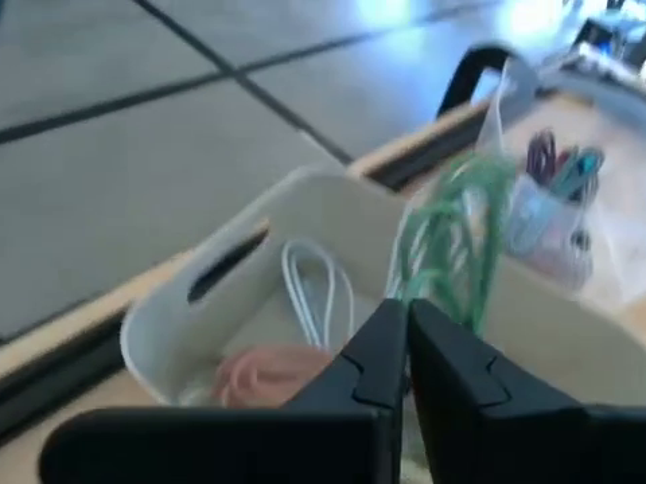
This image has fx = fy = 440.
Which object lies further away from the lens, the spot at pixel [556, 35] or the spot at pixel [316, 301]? The more distant is the spot at pixel [556, 35].
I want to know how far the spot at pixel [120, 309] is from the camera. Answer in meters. Estimated at 0.24 m.
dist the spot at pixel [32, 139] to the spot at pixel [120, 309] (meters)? approx 1.69 m
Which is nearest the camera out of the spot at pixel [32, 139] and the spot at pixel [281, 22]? the spot at pixel [32, 139]
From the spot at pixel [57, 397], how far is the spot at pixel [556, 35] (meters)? It's about 3.65 m.
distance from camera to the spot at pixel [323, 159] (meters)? Somewhere near 1.78 m.
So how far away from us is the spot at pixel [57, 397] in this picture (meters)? Around 0.21 m.
